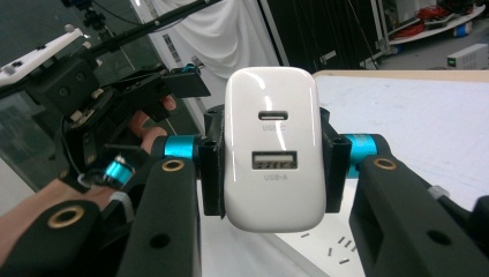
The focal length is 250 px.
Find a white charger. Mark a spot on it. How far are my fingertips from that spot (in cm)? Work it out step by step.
Where the fingertips would meet: at (264, 152), depth ≈ 11.2 cm
White charger: at (271, 148), depth ≈ 9.1 cm
Forward = object depth - fingertip depth = 9.1 - 11.2 = -2.1 cm
Right of the fingertips ≈ 0.1 cm
Down from the fingertips ≈ -0.3 cm
Total distance = √(forward² + right² + down²) = √((-2.1)² + 0.1² + (-0.3)²) = 2.1 cm
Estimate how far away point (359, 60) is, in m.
1.47
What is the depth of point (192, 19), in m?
1.59
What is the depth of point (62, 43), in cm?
19.5
